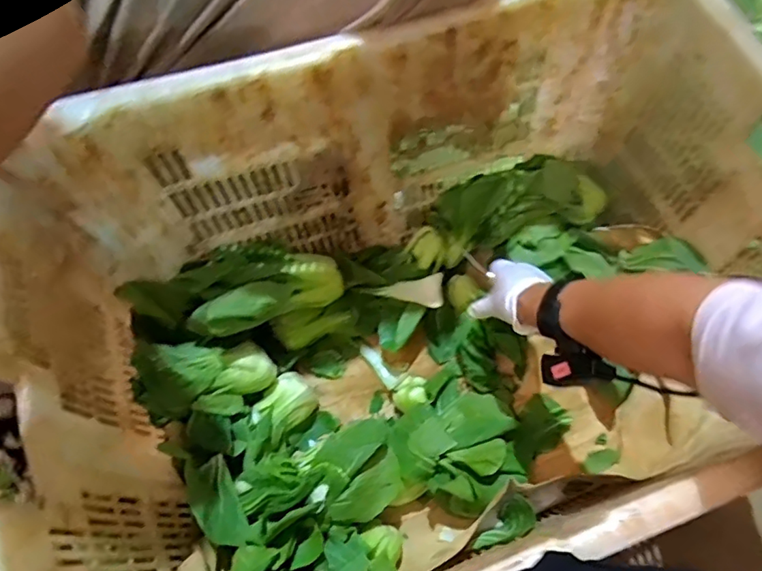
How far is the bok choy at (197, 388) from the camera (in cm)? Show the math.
Edge pixels: (133, 384), (275, 382)
Actual size ≈ 16.1 cm
Size in pixels = √((275 − 133)² + (384 − 382)²) = 142 px
Focal length ≈ 540 px
Depth = focal length × actual size / size in pixels = 540 × 16.1 / 142 = 61.2 cm
